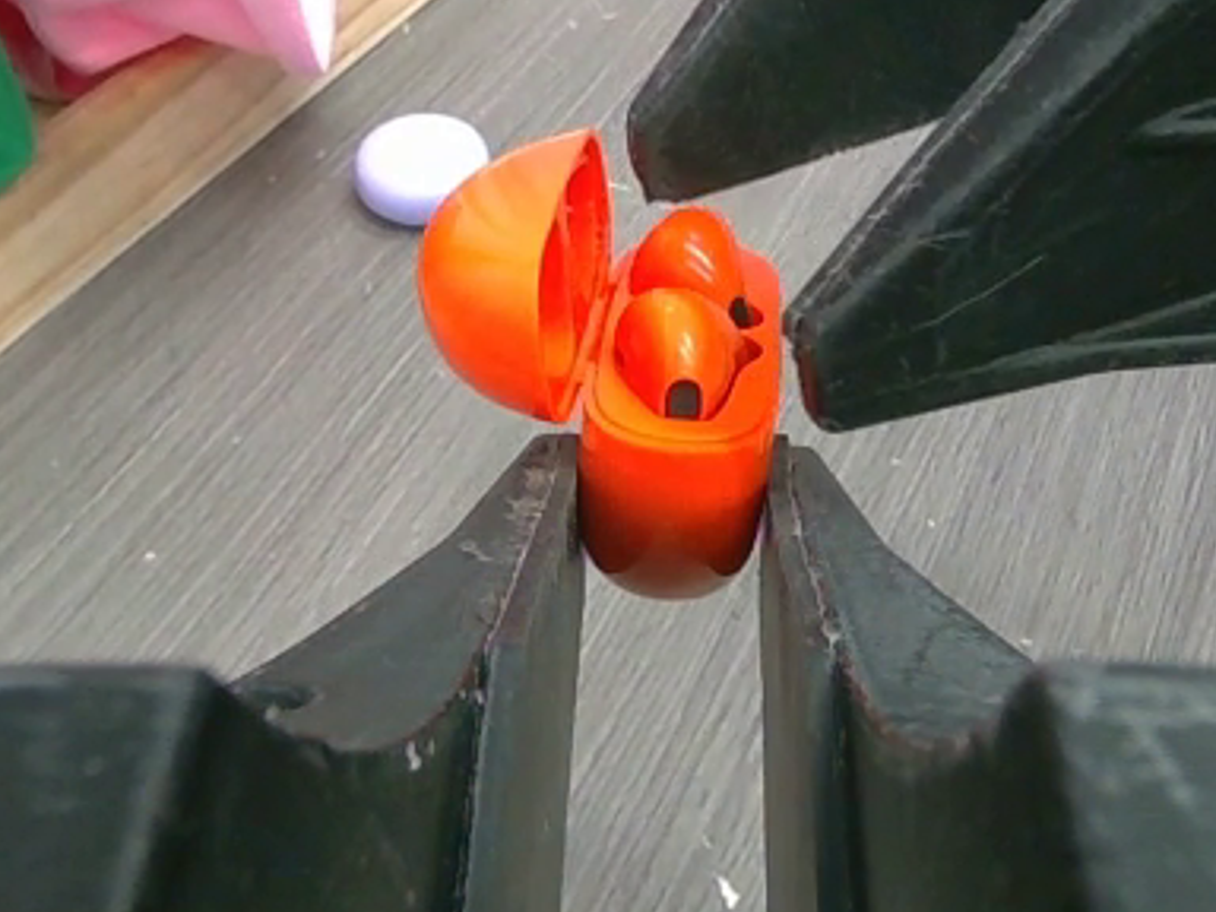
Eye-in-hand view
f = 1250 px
From where the picture was taken, the white round puck at [413, 159] is about 443 millimetres away.
The camera sees the small orange earbud at [682, 349] at a depth of 125 millimetres.
The small orange earbud at [682, 349] has a width of 13 millimetres.
As the crow flies, the glossy orange charging case at [520, 273] to the white round puck at [413, 159] is 336 millimetres.
The depth of the glossy orange charging case is 120 millimetres.
